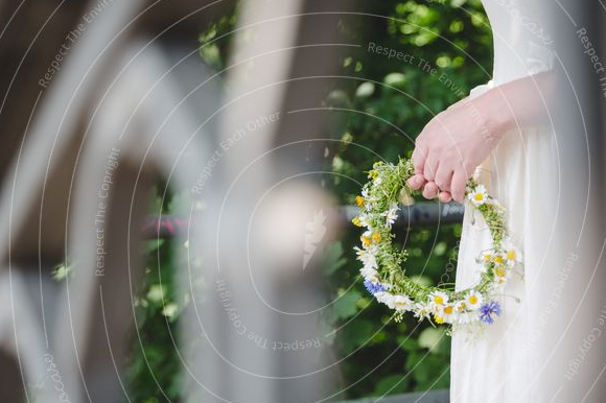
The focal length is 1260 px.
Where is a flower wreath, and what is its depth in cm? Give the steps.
Position in the image: (392, 259)
Endpoints: (356, 200), (500, 309)
Size in the image = √((500 − 356)² + (309 − 200)²) = 181 px
Actual size ≈ 21.0 cm
Distance from the camera = focal length × actual size ÷ size in the image = 1260 × 21.0 ÷ 181 = 146.2 cm
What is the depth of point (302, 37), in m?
1.617
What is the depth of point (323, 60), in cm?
163.7
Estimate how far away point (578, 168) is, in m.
1.439
